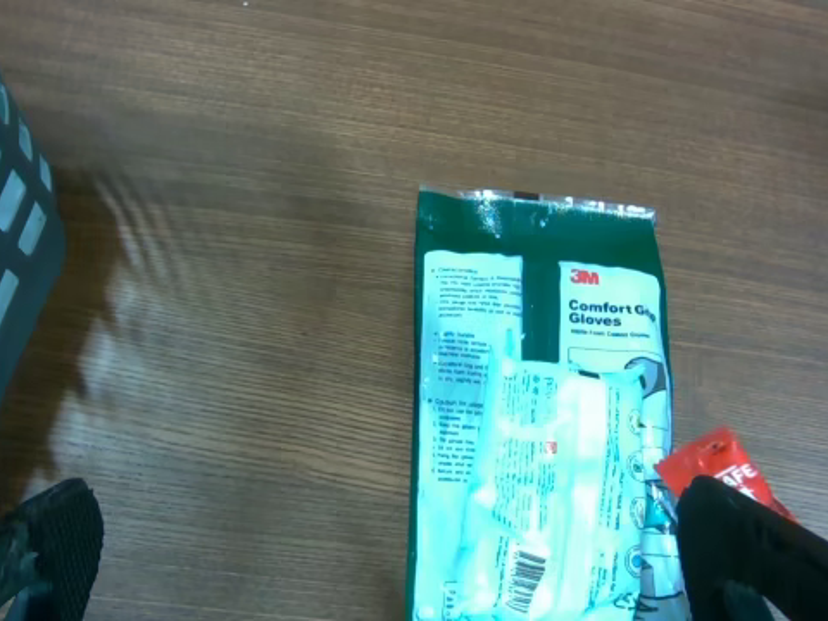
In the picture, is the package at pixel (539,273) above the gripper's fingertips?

yes

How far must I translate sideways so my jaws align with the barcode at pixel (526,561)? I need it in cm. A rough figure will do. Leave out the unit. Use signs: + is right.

+5

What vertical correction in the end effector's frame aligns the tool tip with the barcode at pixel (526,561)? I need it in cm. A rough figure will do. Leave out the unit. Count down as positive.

+12

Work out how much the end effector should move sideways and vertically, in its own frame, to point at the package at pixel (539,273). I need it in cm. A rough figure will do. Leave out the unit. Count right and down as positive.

+7, +4

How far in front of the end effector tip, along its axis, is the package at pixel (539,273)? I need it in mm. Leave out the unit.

199

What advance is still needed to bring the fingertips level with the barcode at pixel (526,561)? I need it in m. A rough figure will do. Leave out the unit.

0.09

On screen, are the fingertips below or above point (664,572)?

above

